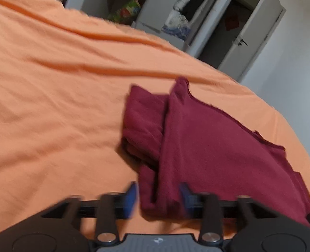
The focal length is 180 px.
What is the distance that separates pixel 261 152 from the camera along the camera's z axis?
29.4 cm

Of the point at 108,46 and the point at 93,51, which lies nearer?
the point at 93,51

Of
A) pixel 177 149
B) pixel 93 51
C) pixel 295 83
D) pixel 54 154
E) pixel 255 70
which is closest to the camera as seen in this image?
pixel 54 154

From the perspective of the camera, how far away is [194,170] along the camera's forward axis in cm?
20.7

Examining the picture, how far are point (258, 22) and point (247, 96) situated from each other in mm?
1935

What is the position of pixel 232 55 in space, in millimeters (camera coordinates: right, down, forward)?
(993, -944, 2073)

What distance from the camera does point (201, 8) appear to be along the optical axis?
7.442 ft

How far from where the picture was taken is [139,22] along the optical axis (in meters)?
2.435

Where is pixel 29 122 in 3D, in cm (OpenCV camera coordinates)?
(-14.1, -0.8, 16.5)

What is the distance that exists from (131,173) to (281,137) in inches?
24.60

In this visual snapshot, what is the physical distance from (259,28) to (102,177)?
2.744 m

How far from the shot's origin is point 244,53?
87.83 inches

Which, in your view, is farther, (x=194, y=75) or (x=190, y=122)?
(x=194, y=75)

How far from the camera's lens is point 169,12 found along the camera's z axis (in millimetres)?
2302

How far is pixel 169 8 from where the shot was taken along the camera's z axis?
226.9 centimetres

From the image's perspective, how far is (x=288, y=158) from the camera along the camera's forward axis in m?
0.456

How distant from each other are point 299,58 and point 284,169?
248.0cm

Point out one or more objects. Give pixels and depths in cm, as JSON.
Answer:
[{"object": "orange bed cover", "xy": [37, 110], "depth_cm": 18.4}, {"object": "dark red garment", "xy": [217, 149], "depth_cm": 25.3}]
